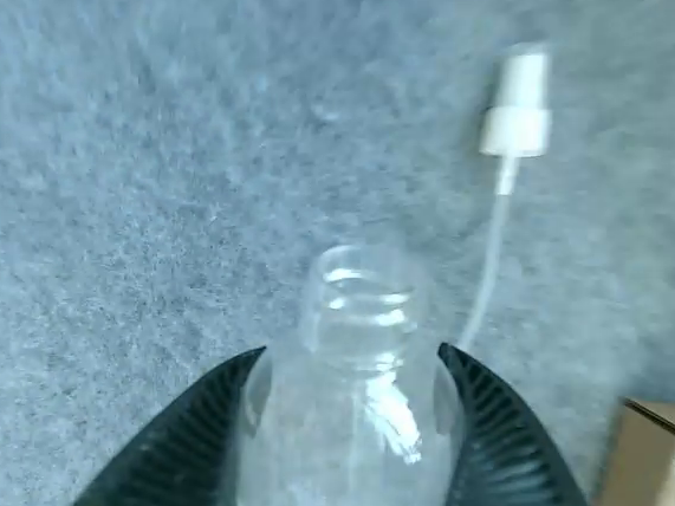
Operator: Is the gap between the camera and the spot at pixel <307, 265> smaller than 11 cm?
Robot: No.
Operator: If I'm looking through this camera, how far away is the spot at pixel <432, 114>? No need to be exact.
Robot: 23 cm.
Operator: Estimate depth: the spot at pixel <57, 169>. No need to be exact.
Robot: 22 cm.
Operator: Check whether the distance from the camera to the spot at pixel <403, 63> is below 30 cm.
Robot: Yes.
Operator: From the spot at pixel <432, 114>, how far is the spot at pixel <607, 383>? No need to be exact.
Robot: 15 cm.
Operator: The spot at pixel <423, 80> — depth? No need to be exact.
Robot: 22 cm.
